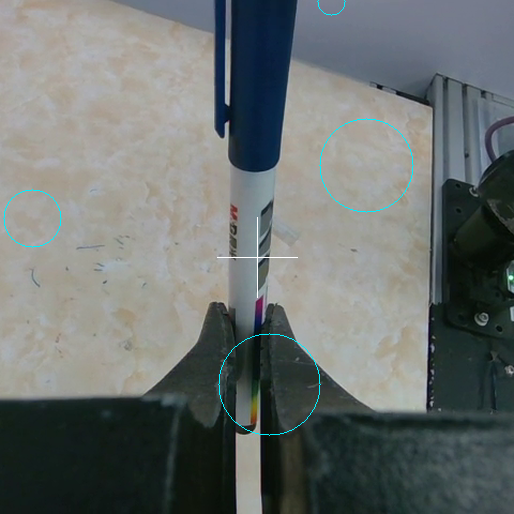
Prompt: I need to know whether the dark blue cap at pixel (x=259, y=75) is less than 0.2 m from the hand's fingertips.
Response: Yes

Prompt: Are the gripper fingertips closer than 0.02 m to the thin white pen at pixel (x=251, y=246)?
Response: No

